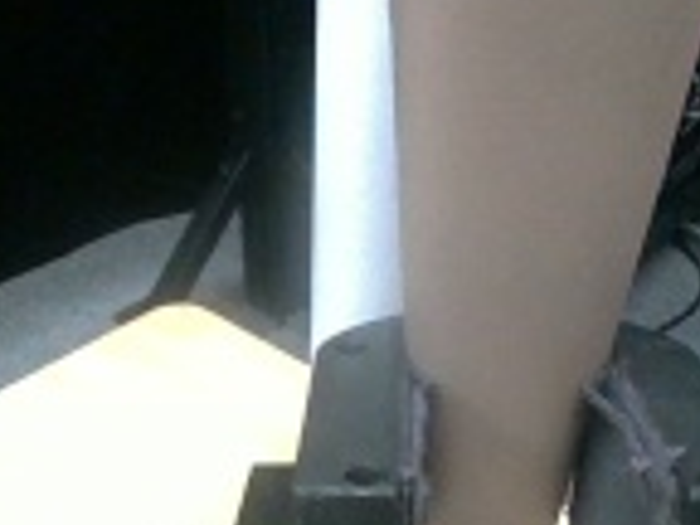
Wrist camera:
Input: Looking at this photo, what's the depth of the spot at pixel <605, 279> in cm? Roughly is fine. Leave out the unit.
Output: 8
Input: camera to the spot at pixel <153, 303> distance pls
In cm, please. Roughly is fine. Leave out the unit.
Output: 167
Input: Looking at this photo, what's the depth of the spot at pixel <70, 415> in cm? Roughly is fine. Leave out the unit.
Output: 60
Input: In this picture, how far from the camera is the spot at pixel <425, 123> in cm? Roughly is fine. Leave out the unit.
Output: 8
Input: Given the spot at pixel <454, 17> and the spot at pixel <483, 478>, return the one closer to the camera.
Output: spot at pixel <454, 17>
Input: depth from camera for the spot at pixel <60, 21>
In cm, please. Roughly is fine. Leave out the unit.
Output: 159
